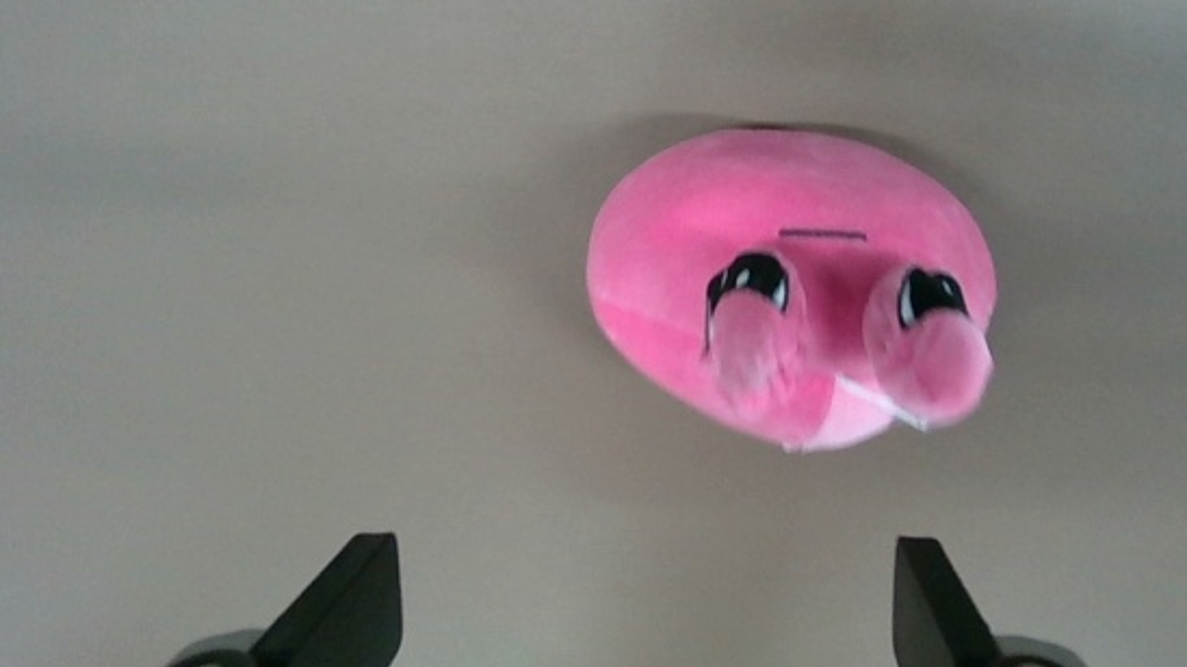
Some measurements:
**Which side of the image centre has room free of the ear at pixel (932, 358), right or left?**
Left

**Hit the ear sideways toward the nearest side edge of the frame. Which way is that, right or left?**
Right

